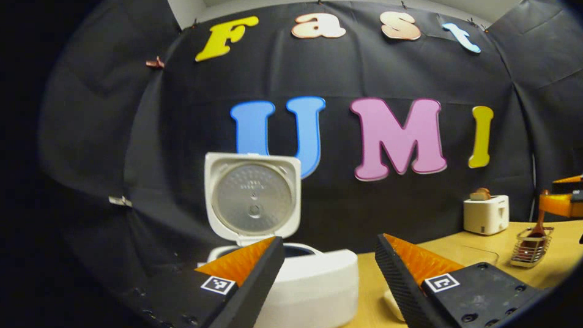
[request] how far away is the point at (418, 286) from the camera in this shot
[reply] 0.062 m
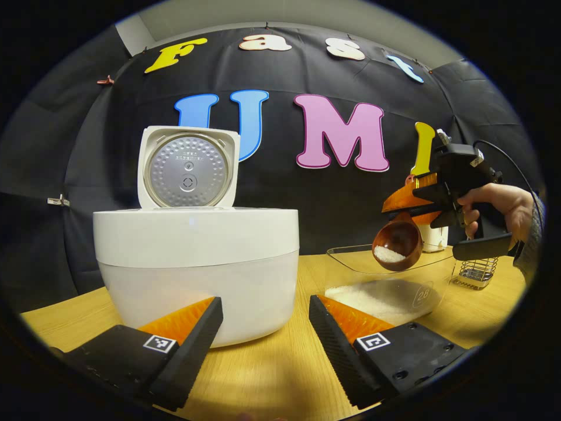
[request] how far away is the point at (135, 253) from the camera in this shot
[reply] 0.105 m
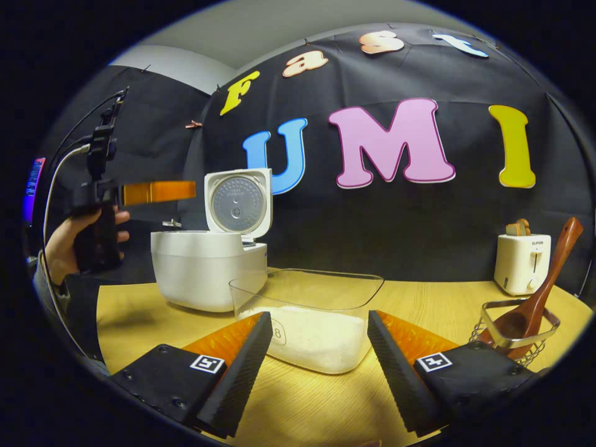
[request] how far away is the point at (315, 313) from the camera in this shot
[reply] 0.166 m
